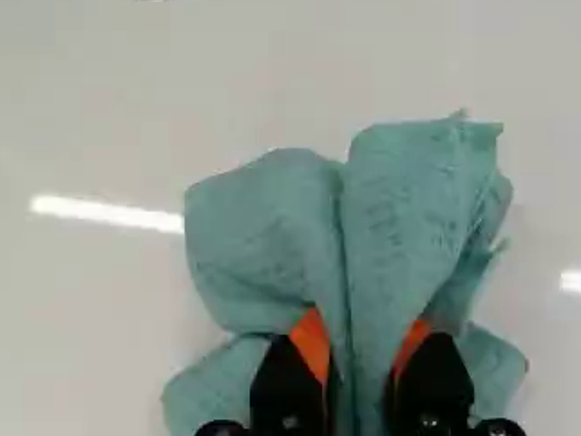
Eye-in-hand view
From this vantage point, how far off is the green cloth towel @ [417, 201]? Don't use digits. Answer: six inches
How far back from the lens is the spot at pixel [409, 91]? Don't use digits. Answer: ten inches
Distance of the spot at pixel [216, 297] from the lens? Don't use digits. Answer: eight inches
